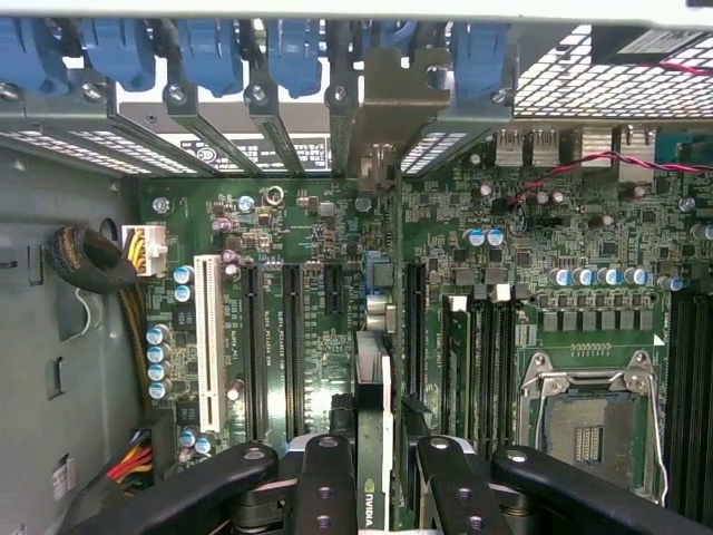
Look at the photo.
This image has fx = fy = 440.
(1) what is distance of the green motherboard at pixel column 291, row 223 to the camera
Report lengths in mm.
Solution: 220
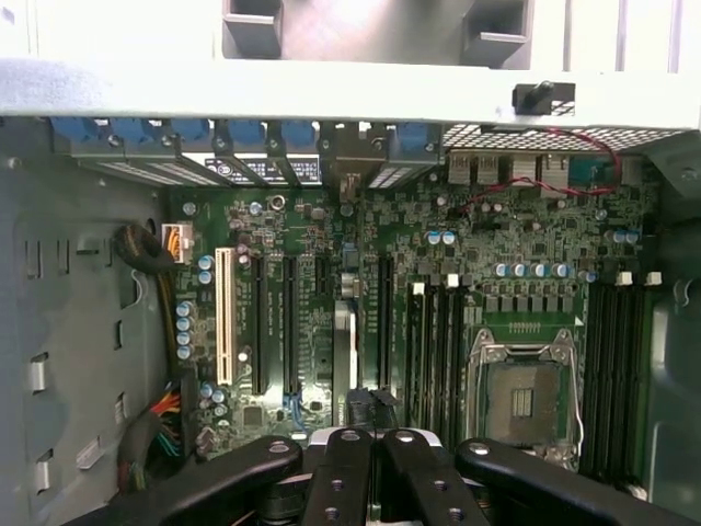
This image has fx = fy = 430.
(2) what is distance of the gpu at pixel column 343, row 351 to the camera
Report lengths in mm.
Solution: 283
